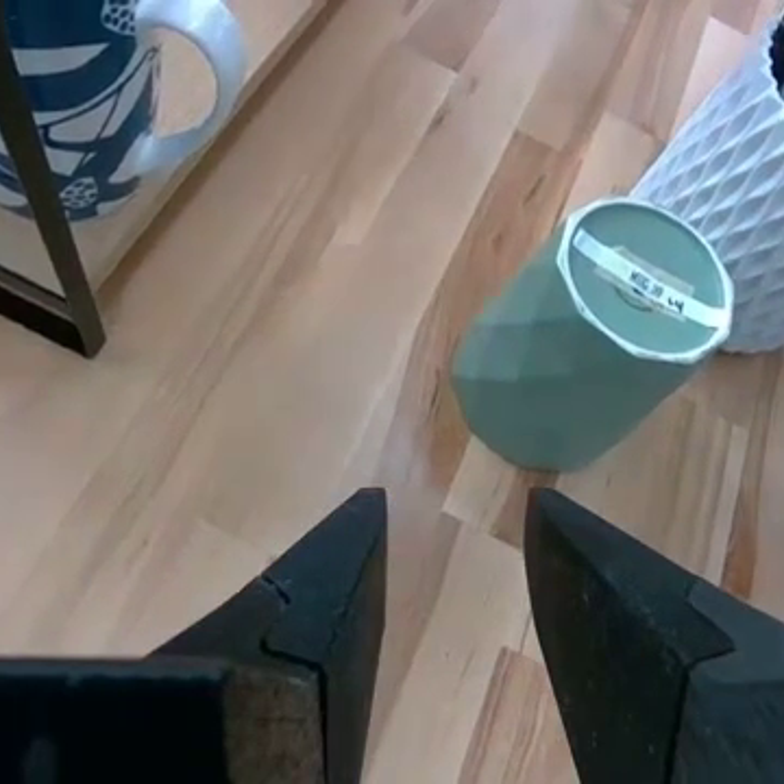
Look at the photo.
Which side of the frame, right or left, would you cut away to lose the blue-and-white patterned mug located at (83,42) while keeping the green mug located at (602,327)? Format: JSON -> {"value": "left"}
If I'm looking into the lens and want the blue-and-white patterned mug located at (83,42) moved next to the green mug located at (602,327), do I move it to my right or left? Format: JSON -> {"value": "left"}
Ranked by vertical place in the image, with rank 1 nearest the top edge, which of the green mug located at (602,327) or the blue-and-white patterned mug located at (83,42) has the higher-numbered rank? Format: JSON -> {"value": "the green mug"}
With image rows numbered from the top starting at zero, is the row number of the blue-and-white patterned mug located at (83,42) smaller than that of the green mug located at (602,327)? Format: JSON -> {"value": "yes"}
